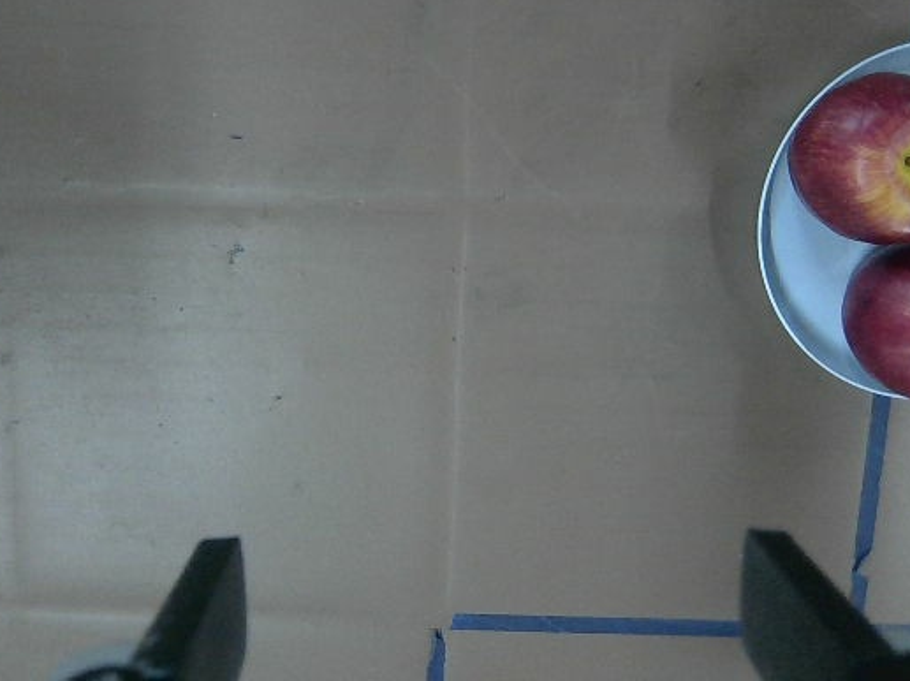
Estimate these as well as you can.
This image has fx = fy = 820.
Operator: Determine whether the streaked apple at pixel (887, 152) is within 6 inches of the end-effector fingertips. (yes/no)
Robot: No
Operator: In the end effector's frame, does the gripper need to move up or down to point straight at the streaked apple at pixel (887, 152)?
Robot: Up
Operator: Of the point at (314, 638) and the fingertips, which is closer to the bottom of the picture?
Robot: The point at (314, 638)
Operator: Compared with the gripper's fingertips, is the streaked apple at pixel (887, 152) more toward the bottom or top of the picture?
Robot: Top
